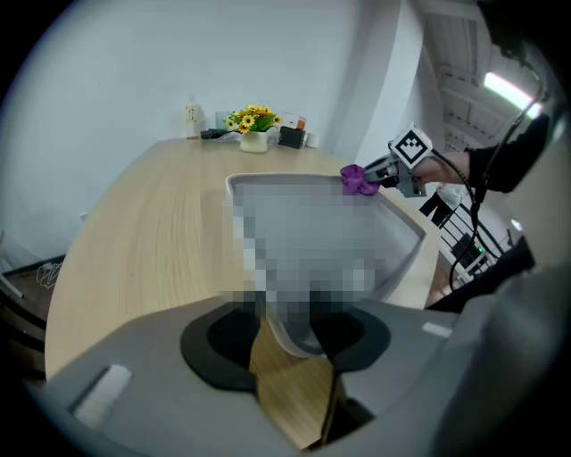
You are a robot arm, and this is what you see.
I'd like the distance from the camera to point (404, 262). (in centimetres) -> roughly 15.5 cm
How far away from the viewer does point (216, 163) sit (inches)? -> roughly 12.7 in
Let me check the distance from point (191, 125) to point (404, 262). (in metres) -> roughly 0.910 m
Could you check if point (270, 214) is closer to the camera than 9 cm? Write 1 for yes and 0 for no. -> 0
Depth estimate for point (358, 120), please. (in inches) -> roughly 33.5 in
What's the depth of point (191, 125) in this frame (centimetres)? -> roughly 49.2 cm
